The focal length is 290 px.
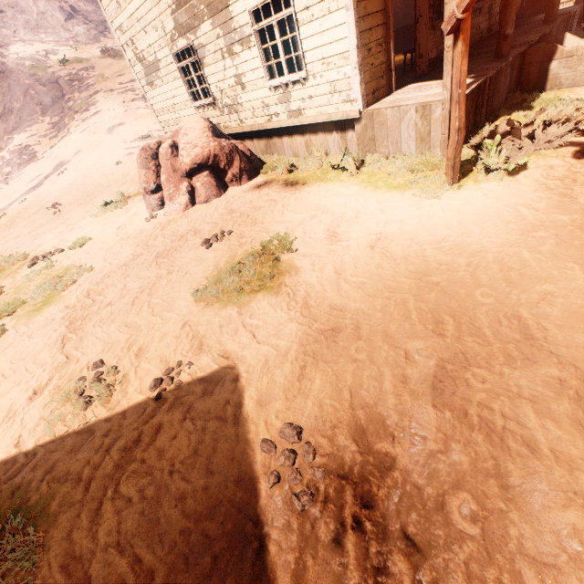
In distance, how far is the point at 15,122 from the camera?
24219 mm

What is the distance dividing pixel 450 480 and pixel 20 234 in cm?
1449

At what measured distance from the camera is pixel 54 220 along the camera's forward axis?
11.2m

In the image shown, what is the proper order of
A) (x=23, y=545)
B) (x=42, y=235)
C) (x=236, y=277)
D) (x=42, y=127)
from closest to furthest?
(x=23, y=545)
(x=236, y=277)
(x=42, y=235)
(x=42, y=127)

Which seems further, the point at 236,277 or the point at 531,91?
the point at 531,91

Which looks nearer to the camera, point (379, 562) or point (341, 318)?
point (379, 562)

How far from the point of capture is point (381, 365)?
2.69 meters

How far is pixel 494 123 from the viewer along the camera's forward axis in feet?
21.1

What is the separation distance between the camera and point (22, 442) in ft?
10.5

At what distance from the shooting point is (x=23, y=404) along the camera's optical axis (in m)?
3.63

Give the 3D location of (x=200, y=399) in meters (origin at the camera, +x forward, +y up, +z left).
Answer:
(2.96, -1.09, 0.93)

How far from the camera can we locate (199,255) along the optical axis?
5.48 metres

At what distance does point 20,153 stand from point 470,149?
29.5m

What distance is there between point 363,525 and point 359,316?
6.08 ft

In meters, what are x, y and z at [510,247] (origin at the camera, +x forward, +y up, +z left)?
(3.37, 0.51, -2.52)

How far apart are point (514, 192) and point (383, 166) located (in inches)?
106

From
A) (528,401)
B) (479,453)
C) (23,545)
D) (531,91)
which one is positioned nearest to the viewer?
(479,453)

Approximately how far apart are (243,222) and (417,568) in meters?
5.60

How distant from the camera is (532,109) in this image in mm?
6363

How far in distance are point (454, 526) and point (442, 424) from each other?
0.62 meters

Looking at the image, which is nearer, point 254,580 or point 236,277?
point 254,580

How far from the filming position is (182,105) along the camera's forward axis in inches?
417

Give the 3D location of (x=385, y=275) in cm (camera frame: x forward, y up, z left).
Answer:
(364, 21, -116)
